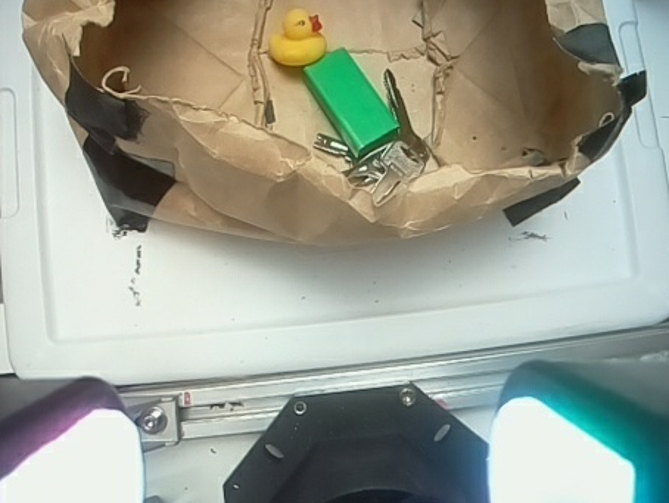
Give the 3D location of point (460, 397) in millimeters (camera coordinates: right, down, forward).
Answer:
(78, 90, 306)

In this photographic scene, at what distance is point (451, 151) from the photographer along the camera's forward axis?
0.302 meters

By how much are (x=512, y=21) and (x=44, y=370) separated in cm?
37.0

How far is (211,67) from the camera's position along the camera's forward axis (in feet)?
0.977

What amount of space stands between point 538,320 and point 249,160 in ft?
0.708

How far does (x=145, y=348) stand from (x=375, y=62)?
0.232m

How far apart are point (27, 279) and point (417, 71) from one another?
28.6 centimetres

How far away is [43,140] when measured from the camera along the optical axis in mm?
306

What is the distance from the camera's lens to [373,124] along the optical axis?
28.5 centimetres

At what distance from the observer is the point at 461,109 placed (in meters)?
0.304

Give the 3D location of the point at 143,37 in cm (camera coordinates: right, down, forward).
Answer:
(-12.2, -13.7, 29.6)

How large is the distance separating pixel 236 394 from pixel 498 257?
18.6 cm

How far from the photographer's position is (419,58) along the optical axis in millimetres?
305

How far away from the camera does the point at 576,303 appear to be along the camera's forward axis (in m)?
0.312

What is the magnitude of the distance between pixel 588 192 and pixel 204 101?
0.252 m

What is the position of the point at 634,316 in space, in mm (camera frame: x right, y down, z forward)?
(191, 41, 313)

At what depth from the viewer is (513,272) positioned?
0.311 metres

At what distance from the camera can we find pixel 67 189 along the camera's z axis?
30.5 cm
